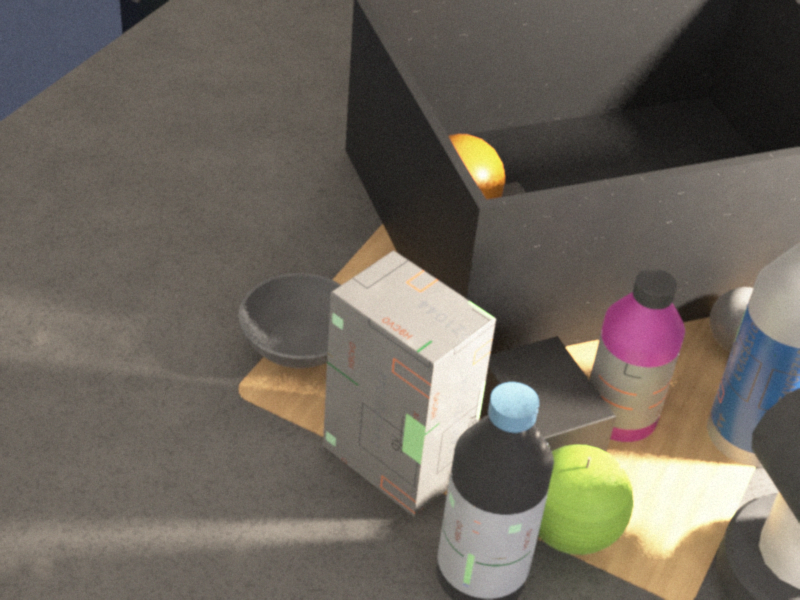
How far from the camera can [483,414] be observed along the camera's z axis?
3.487 ft

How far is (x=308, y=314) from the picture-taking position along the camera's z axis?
3.708ft

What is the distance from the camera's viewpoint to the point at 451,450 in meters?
0.982

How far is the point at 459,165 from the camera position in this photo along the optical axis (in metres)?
1.025

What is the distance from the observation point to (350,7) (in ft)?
4.901

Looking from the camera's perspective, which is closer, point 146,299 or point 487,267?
point 487,267

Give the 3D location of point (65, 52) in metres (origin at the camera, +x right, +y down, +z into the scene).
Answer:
(-0.696, -0.515, 2.834)

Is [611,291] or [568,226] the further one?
[611,291]

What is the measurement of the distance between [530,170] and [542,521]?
448 mm

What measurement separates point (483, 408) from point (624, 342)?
0.129 meters

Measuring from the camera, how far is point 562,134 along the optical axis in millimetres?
1345

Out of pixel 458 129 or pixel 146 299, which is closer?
pixel 146 299

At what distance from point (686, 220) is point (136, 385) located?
0.453m

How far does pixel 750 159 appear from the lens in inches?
41.63

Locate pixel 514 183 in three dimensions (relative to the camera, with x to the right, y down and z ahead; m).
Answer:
(0.105, -0.107, 1.250)

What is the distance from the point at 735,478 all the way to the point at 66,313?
553 mm

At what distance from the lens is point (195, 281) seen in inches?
45.73
